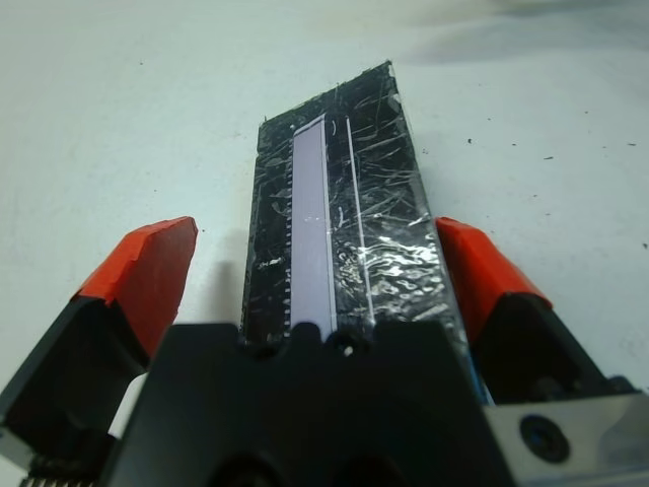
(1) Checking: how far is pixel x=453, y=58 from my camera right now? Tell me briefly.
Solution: In camera coordinates, pixel x=453, y=58 has a depth of 15.1cm.
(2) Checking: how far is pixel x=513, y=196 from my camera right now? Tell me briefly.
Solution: In camera coordinates, pixel x=513, y=196 has a depth of 11.2cm.
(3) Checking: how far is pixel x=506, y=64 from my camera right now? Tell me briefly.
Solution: In camera coordinates, pixel x=506, y=64 has a depth of 14.3cm.
